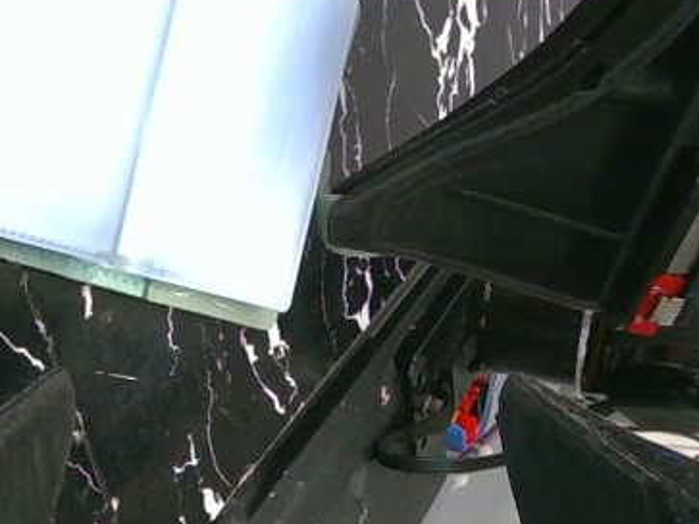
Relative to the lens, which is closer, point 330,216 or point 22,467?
point 22,467

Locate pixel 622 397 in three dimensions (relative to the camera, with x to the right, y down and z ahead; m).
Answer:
(0.126, 0.063, 0.356)

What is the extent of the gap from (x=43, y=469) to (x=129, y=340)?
5.7cm

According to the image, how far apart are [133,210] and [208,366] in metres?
0.07

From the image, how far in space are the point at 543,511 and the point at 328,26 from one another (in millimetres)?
141

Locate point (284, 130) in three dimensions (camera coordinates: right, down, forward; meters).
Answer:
(-0.018, -0.035, 0.201)

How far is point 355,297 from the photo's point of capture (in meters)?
0.29

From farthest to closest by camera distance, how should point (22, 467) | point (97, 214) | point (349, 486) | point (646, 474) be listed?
point (349, 486) → point (97, 214) → point (22, 467) → point (646, 474)

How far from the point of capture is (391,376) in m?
0.34

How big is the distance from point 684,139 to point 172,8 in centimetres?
12.5

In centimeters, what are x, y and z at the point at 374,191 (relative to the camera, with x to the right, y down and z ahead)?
(0.7, -2.0, 21.4)

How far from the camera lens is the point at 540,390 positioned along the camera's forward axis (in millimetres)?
134

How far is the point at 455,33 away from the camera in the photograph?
1.149 feet

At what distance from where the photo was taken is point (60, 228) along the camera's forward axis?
5.54 inches

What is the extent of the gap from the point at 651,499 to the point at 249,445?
165 millimetres

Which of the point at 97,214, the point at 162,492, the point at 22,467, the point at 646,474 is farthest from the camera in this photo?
the point at 162,492

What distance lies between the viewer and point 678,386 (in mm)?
341

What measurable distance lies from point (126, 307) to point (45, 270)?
0.091ft

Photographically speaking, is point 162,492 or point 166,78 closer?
point 166,78

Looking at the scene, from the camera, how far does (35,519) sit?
0.12 metres

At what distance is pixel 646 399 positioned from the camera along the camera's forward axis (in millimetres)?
348

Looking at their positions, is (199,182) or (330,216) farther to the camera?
(330,216)

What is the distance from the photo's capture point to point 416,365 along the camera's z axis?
1.151 feet
